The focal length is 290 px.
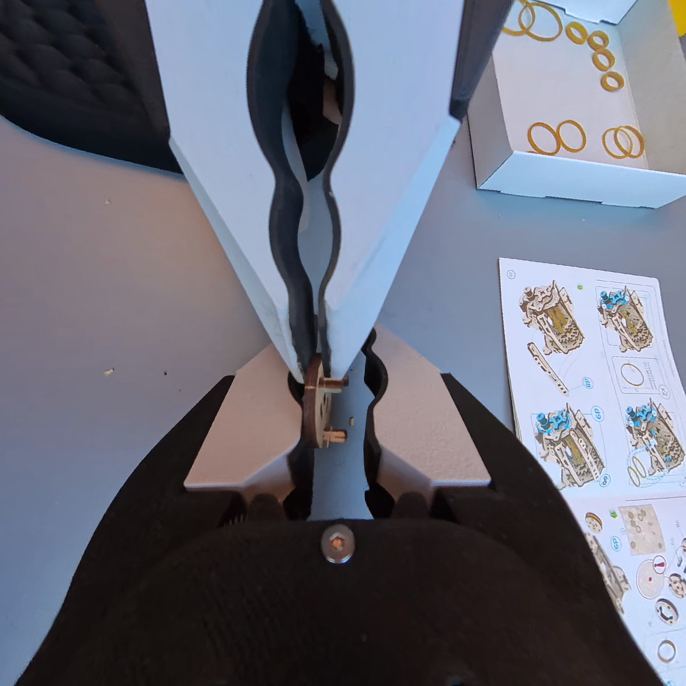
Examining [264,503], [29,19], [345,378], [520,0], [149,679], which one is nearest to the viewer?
[149,679]

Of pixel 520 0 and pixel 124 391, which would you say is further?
pixel 520 0

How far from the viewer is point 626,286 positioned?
0.21 metres

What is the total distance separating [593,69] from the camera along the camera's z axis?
246mm

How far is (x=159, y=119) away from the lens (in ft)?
0.20

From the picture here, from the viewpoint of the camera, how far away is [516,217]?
0.675 feet

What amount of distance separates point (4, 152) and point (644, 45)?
1.506 ft

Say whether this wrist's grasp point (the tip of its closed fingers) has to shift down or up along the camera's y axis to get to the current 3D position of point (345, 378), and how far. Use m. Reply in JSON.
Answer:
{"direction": "down", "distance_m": 0.023}

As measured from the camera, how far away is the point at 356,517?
0.15 meters

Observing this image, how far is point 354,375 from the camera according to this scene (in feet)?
0.54

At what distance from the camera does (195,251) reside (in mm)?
156

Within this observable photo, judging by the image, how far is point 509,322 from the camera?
190 millimetres

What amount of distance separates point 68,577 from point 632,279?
0.38 metres

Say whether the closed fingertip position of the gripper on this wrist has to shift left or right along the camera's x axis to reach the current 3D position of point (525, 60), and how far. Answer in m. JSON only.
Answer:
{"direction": "right", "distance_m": 0.148}

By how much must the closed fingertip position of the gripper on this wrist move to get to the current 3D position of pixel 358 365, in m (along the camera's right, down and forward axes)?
(0.011, 0.026, 0.012)

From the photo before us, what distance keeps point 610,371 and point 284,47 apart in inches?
9.99

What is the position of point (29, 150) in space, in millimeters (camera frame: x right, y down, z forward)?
(-159, -98, 147)

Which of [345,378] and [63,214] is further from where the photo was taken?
[63,214]

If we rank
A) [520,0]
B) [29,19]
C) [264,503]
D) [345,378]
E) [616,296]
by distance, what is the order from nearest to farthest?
[264,503] < [345,378] < [29,19] < [616,296] < [520,0]

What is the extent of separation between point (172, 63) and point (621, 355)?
0.28m

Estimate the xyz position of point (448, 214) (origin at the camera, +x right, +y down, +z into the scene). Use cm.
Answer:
(7.1, -8.7, 19.4)

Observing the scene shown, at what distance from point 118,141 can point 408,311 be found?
0.18m

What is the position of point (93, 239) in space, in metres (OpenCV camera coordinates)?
(-0.127, -0.053, 0.146)

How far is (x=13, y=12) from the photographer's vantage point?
13.7 centimetres

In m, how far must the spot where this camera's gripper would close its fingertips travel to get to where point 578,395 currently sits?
0.17

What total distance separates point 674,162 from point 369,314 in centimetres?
32.4

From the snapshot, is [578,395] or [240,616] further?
[578,395]
